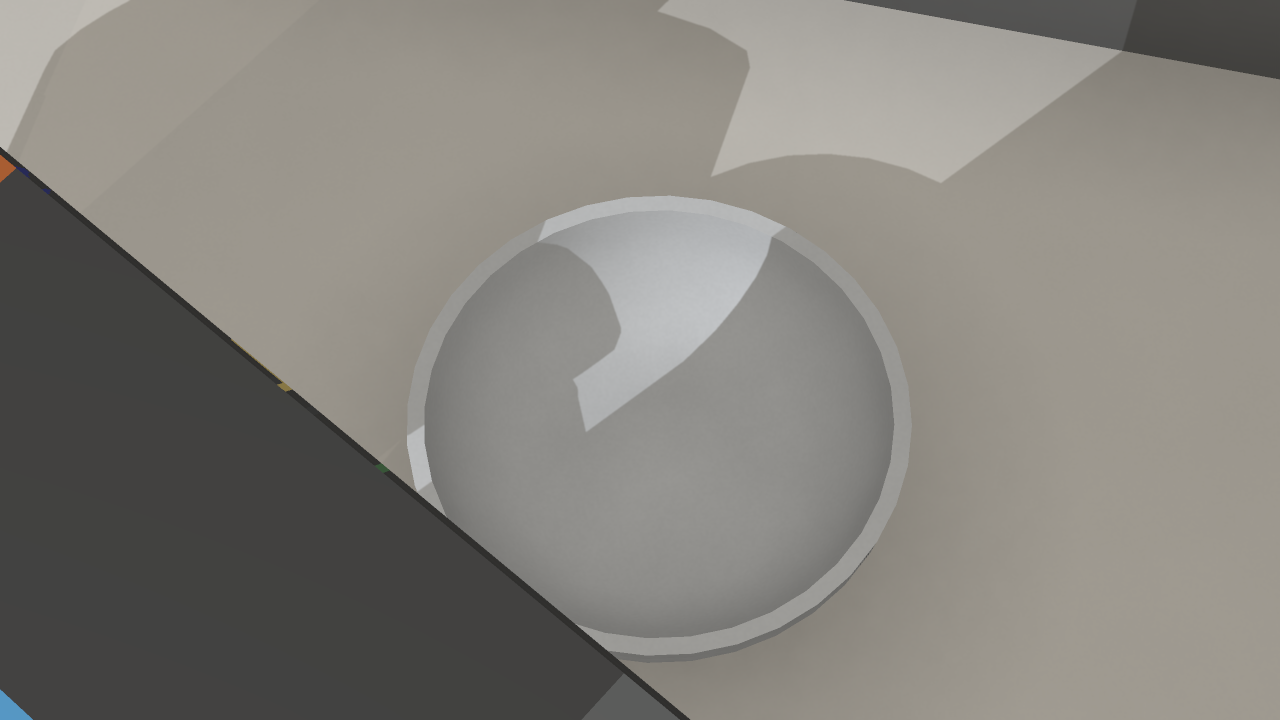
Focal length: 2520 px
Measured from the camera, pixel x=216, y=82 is 19.5 inches away.
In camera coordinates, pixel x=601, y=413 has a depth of 18.1 inches.
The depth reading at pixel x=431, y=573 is 8.7 inches.
